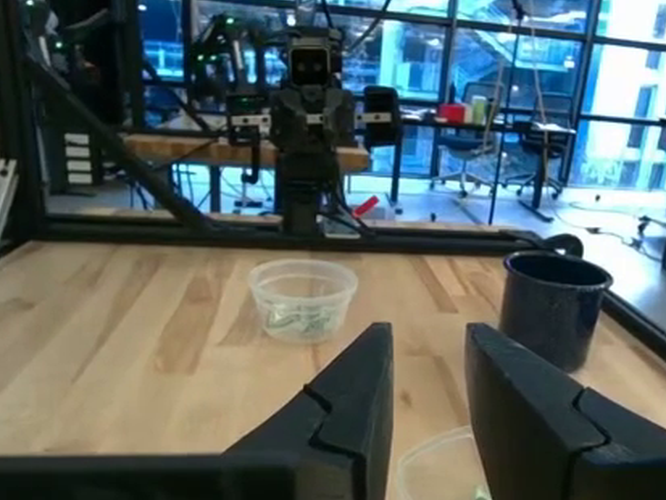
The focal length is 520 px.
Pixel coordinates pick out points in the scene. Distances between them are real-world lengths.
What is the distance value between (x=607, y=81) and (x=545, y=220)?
137.2 centimetres

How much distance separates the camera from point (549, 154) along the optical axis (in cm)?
417.2

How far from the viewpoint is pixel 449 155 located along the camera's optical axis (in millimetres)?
4248

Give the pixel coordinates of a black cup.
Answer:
[555, 307]

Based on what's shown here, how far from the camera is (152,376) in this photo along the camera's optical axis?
1.440 ft

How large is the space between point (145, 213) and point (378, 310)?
16.07 inches

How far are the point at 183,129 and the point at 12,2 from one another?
114.2 cm

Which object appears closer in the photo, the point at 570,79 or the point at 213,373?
the point at 213,373

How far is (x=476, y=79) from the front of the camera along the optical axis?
4.19 meters

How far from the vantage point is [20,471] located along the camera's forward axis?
0.124 ft

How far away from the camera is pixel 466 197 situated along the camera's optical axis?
13.970 ft

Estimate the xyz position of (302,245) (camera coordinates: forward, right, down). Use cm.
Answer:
(75.5, -4.1, -0.5)

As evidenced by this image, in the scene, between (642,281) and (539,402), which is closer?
(539,402)

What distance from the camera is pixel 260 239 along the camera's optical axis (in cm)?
74.8

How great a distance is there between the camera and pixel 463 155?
13.847 ft

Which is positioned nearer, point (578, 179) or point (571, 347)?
point (571, 347)

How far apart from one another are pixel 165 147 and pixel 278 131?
1.14 meters

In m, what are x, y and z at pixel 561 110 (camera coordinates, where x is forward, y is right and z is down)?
(4.264, 1.928, -1.177)
